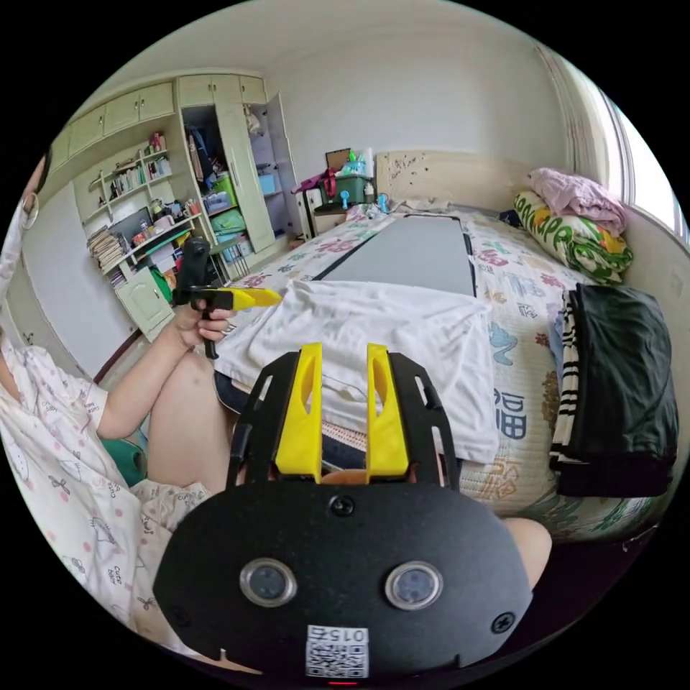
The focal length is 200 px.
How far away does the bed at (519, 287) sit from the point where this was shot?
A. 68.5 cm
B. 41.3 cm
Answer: A.
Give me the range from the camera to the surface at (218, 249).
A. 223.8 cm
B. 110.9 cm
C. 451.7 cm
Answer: A.
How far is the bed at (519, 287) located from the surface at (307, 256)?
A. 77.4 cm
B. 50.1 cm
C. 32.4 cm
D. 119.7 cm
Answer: D.
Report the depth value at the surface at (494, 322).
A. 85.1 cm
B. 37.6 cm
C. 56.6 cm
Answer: C.
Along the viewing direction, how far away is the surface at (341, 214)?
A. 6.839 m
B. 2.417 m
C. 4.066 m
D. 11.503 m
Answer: B.
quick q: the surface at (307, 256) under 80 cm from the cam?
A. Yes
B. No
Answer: B.
